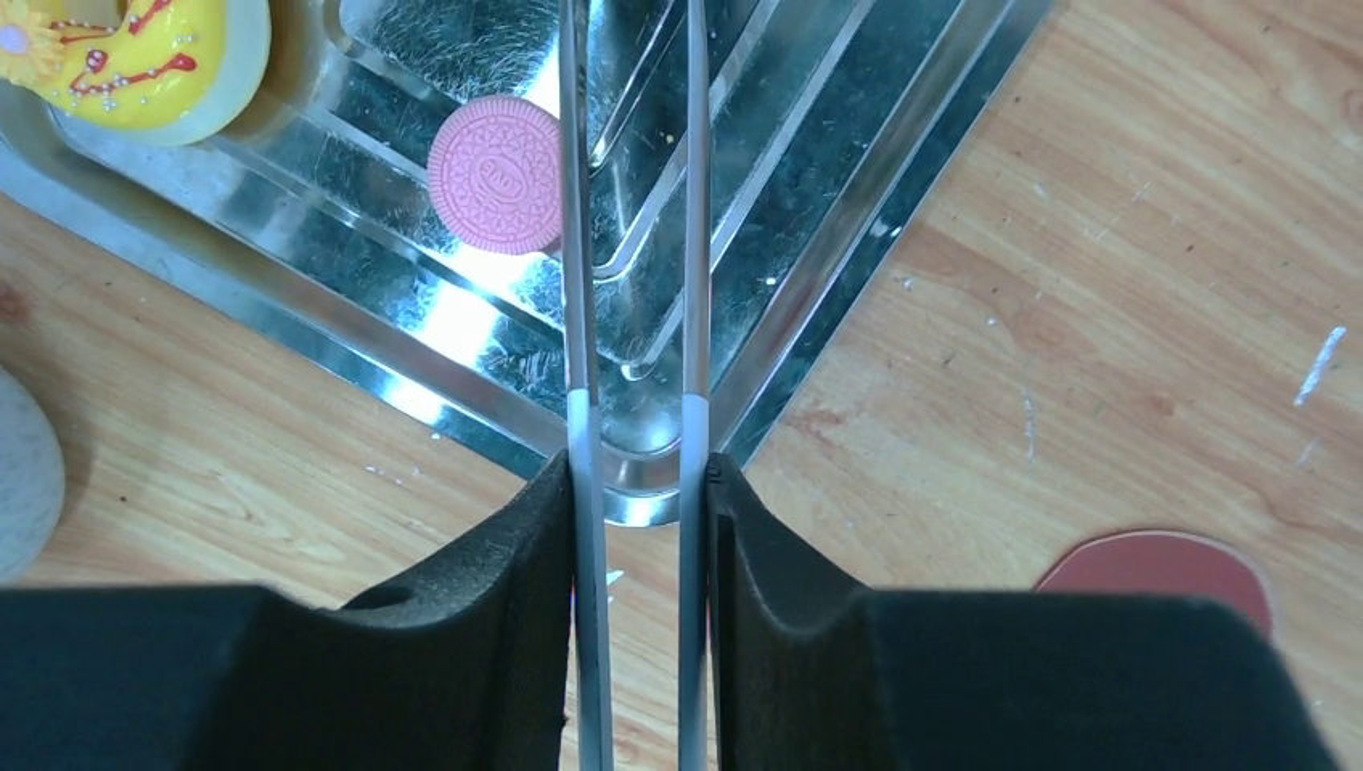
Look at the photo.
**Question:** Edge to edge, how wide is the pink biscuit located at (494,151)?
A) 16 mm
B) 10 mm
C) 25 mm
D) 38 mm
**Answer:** D

